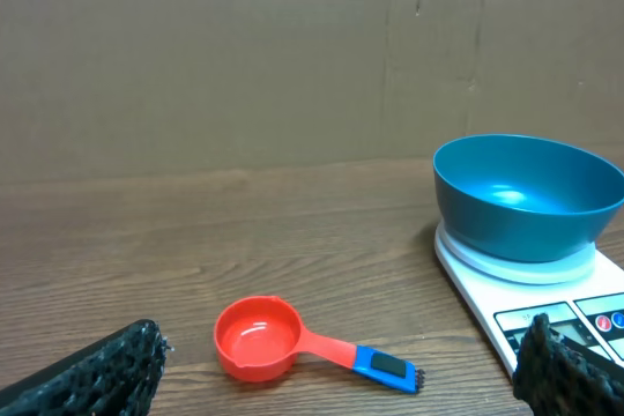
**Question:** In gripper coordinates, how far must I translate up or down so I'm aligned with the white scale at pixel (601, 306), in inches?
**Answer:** down by 5.3 in

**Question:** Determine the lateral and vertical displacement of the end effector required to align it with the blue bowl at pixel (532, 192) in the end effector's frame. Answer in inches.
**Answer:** right by 8.1 in / down by 3.7 in

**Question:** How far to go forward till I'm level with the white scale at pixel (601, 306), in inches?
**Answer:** 6.7 in

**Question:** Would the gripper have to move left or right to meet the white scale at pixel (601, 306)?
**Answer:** right

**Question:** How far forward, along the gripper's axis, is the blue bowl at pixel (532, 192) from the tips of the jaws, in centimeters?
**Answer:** 31.1 cm

